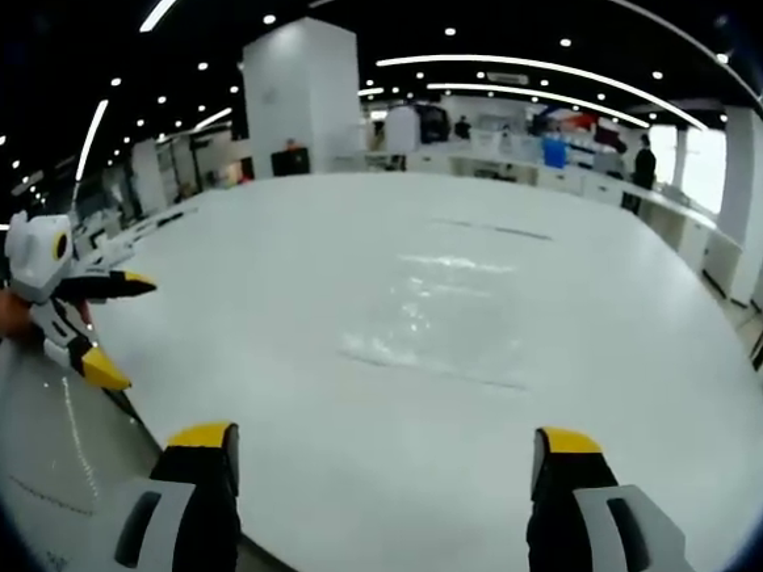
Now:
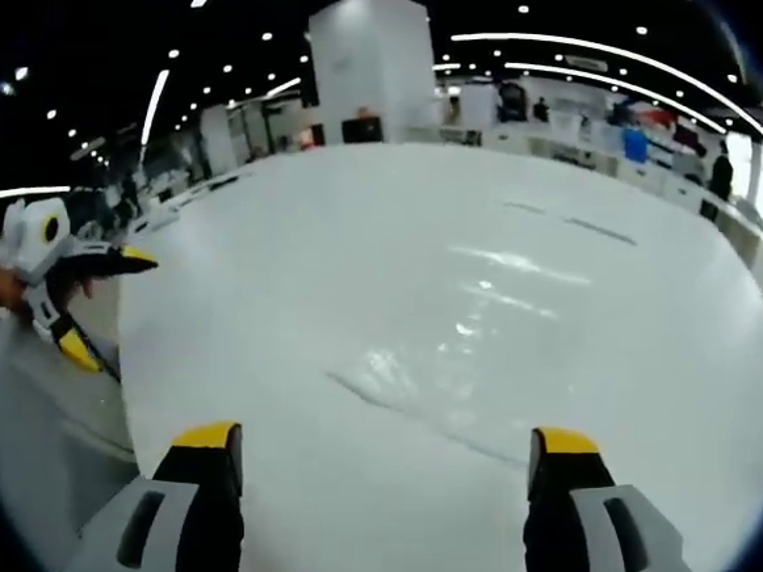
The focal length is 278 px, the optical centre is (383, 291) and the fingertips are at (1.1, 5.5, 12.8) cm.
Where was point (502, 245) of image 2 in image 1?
[439, 256]
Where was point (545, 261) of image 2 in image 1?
[482, 267]
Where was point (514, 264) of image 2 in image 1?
[453, 271]
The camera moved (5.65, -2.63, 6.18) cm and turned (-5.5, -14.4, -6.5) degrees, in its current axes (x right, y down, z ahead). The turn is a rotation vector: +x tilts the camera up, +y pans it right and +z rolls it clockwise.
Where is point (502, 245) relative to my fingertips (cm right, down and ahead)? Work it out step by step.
Match in image 1: (439, 256)
Lens distortion: too large to triangulate
Depth by eye: about 31.2 cm
Right of the camera: about 14.4 cm
Down from the camera: about -5.6 cm
From the fingertips = (right, down, depth) - fingertips = (14.4, -5.6, 31.2) - (1.1, 5.5, 12.8) = (13.3, -11.1, 18.4) cm
Between the fingers? no
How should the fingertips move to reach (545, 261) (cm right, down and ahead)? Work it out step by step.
Match in image 1: (482, 267)
Lens distortion: too large to triangulate
Depth by eye: about 27.8 cm
Right of the camera: about 18.5 cm
Down from the camera: about -3.5 cm
From the fingertips = (right, down, depth) - fingertips = (18.5, -3.5, 27.8) - (1.1, 5.5, 12.8) = (17.4, -9.0, 15.0) cm
Between the fingers? no
